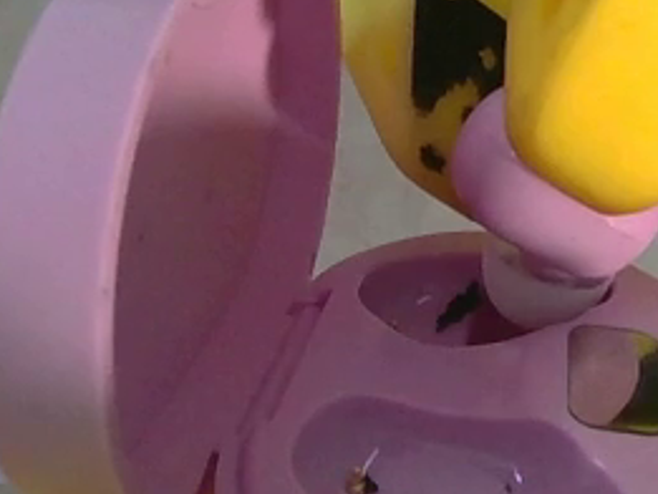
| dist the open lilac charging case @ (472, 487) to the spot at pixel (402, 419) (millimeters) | 8 |
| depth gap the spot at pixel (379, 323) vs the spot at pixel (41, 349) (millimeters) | 33 |
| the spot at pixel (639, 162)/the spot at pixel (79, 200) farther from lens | spot at pixel (639, 162) |
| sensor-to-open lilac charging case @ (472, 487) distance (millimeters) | 75 |
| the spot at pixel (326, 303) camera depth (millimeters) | 92 |
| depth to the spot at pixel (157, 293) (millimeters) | 76 |
